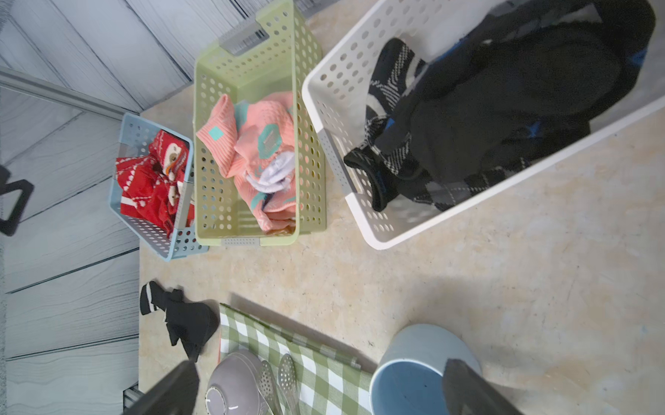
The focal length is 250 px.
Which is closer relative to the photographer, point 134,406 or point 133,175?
point 134,406

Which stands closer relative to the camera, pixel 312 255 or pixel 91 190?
pixel 312 255

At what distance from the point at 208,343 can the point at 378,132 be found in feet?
1.635

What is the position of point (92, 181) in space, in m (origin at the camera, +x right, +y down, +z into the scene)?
(-0.610, -0.061, 0.615)

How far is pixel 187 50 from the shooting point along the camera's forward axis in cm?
50.2

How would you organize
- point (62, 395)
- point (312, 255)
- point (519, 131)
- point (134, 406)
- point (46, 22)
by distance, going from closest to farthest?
point (134, 406) → point (519, 131) → point (312, 255) → point (46, 22) → point (62, 395)

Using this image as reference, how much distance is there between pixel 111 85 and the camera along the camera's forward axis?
579mm

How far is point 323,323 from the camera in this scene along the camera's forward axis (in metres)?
0.364

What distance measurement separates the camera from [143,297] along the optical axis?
59.2 centimetres

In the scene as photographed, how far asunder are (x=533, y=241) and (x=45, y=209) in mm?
899

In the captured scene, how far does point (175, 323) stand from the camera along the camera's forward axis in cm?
51.6

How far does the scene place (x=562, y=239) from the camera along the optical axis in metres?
0.243

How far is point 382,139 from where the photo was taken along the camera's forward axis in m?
0.240

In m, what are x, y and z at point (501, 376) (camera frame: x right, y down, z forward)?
(0.174, 0.163, 0.257)

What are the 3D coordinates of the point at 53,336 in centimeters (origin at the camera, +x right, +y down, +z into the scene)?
(-64.6, 27.6, 53.8)

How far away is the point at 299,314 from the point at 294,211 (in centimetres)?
15.2

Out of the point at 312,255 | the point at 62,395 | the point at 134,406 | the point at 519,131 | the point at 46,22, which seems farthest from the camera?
the point at 62,395

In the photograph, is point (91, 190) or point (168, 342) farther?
point (91, 190)

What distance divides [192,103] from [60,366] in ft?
2.130

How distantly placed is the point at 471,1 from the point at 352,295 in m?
0.354

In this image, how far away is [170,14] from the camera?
1.414 feet

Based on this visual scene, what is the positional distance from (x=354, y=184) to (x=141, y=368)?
29.50 inches

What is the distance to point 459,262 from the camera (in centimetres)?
28.5
